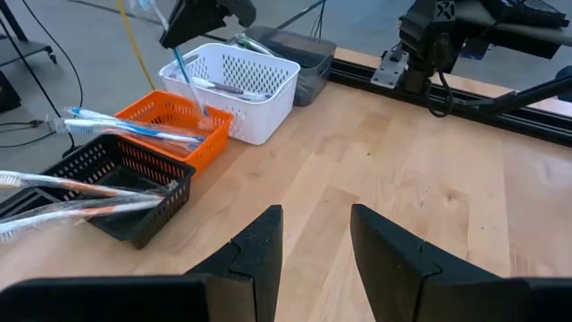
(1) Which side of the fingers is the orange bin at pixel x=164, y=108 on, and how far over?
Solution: 8.5 inches to the left
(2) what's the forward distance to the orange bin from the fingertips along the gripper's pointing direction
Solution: 15.0 inches
